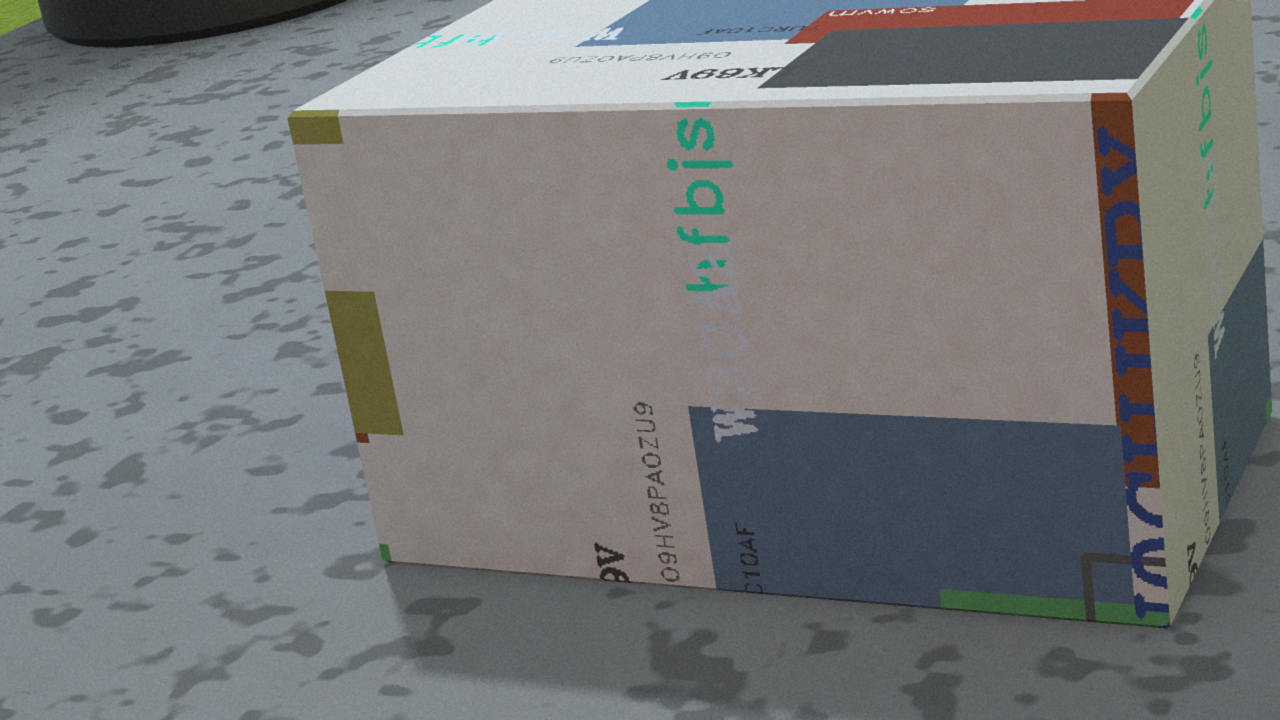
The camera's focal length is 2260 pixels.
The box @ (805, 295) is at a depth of 0.31 m.
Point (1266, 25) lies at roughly 0.58 m from the camera.
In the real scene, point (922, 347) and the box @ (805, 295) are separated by 0.02 m, point to point.
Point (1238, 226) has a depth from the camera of 0.34 m.
